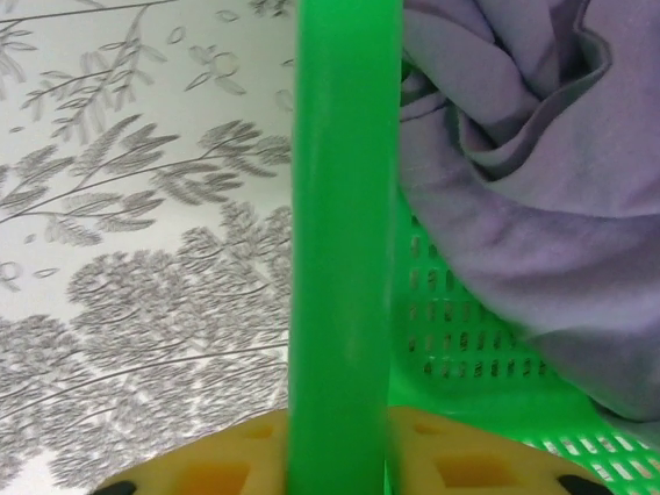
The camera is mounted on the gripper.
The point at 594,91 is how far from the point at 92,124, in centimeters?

That's roughly 15.7 centimeters.

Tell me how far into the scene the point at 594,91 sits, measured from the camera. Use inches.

Maybe 5.2 inches.

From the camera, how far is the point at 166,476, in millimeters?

Maybe 67 millimeters.

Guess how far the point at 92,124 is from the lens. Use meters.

The depth is 0.149 meters.

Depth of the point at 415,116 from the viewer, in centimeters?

About 15.3 centimeters from the camera.

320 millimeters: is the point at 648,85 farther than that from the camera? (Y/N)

N.

